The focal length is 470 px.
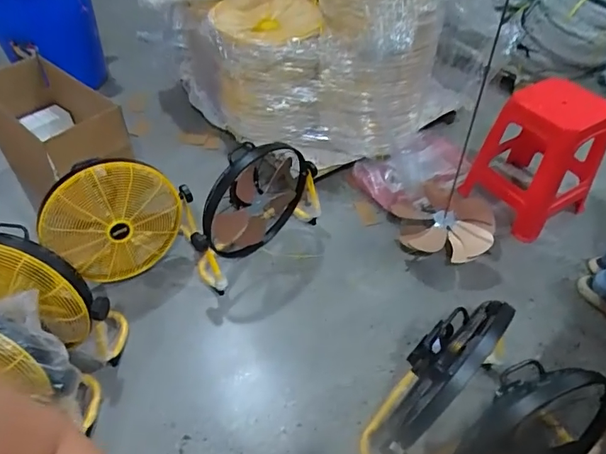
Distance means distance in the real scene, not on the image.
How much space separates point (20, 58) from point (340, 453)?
2.222m

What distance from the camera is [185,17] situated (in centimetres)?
190.1

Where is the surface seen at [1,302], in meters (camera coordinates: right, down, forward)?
(-0.721, 0.180, 1.112)

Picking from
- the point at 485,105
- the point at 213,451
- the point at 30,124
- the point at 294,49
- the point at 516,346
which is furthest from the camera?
the point at 30,124

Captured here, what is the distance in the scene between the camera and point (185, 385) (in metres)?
1.425

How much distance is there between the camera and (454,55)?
5.210 feet

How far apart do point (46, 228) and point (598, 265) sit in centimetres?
182.4

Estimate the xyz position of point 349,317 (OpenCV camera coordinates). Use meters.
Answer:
(0.149, 0.289, 1.491)

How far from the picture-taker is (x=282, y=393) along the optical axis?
4.479 feet

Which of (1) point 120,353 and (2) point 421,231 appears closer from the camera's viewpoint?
(1) point 120,353

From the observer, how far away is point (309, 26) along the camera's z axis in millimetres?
1658

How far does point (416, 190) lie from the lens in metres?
1.803

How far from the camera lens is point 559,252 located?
1.702m

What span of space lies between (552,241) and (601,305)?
1.056 ft

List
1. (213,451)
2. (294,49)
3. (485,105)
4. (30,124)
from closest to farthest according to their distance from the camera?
(213,451)
(294,49)
(485,105)
(30,124)

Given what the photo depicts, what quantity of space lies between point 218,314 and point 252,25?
1.153 m

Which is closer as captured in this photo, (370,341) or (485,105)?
(370,341)

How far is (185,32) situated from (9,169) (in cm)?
97.4

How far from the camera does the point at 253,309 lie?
65.34 inches

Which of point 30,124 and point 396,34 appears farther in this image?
point 30,124

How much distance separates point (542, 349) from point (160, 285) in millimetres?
1268

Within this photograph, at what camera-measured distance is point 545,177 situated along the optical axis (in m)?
1.579

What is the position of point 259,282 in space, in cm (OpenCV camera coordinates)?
(-15.9, 20.4, 170.3)
